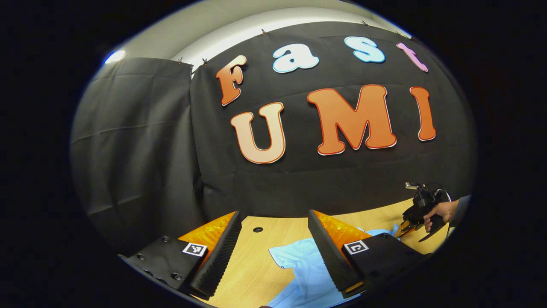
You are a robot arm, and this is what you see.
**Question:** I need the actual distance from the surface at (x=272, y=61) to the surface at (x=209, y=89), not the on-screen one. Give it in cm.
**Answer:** about 47.1 cm

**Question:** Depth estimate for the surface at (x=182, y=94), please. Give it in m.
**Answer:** about 0.701 m

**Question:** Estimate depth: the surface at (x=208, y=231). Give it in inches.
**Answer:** about 3.9 in

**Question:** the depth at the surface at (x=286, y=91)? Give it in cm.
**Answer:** about 55.7 cm

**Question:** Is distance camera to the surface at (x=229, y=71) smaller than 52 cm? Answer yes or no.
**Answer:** no

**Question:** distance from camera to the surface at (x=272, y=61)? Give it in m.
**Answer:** about 0.546 m

